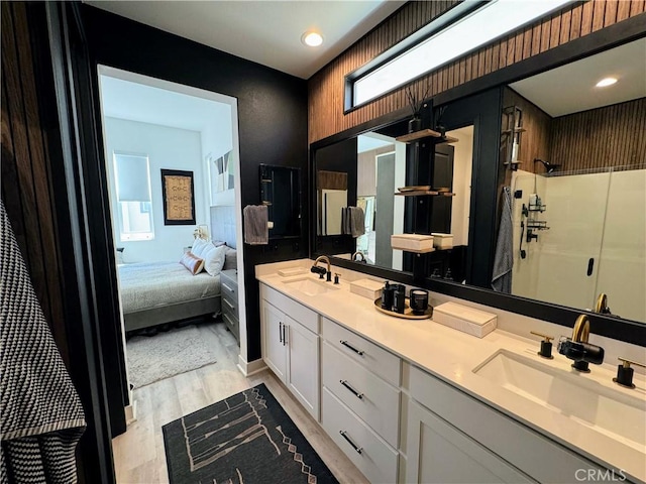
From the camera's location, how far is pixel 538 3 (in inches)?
44.1

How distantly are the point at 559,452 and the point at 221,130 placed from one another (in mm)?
4560

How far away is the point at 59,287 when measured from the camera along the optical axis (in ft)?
2.36

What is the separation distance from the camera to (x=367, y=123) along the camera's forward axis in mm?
1920

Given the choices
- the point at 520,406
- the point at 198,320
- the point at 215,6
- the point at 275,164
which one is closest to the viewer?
the point at 520,406

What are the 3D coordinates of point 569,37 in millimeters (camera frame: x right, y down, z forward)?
(981, -813, 1048)

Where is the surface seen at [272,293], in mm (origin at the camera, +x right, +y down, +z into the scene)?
(-411, 419, 2125)

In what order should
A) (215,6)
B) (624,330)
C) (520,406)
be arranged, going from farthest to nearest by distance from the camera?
1. (215,6)
2. (624,330)
3. (520,406)

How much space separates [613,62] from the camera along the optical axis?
3.26 feet

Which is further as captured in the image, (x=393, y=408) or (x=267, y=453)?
(x=267, y=453)

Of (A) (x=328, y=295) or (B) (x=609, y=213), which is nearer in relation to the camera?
(B) (x=609, y=213)

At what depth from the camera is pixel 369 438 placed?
129 cm

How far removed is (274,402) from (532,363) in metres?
1.74

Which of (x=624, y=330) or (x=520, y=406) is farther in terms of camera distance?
(x=624, y=330)

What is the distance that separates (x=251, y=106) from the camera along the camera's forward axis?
2.19 meters

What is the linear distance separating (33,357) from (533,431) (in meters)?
1.29

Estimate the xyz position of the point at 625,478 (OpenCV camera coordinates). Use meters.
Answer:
(0.72, 0.56, 0.62)

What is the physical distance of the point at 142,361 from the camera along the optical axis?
8.51 ft

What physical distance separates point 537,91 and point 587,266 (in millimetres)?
805

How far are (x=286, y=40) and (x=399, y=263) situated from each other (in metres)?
1.78

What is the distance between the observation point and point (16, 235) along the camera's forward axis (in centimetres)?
66

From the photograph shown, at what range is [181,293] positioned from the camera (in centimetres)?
320

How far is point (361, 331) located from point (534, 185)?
107cm
